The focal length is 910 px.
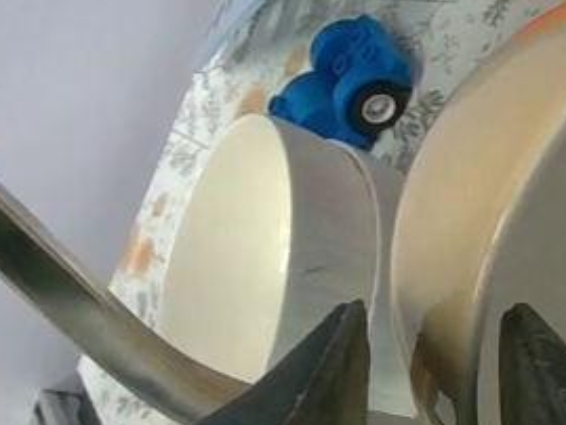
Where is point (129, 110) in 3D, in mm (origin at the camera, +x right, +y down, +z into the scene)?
(-111, -76, 707)

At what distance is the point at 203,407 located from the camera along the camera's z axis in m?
0.186

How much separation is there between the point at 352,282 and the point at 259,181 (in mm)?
51

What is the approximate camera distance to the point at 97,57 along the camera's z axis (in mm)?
688

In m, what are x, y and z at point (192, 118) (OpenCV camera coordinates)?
(-0.059, -0.064, 0.644)

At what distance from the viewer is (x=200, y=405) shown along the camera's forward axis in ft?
0.608

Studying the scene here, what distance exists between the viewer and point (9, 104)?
67.7cm

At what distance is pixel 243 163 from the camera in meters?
0.324

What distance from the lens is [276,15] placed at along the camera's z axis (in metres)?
0.569

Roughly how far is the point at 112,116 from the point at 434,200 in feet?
1.884

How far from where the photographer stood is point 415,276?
0.153 meters

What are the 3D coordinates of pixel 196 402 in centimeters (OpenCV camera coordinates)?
(-1.6, 3.8, 18.5)

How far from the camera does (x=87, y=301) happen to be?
0.173 m

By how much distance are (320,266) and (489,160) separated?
136 mm

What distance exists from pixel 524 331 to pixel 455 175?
0.119 ft

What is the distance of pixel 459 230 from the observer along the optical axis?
0.142 meters
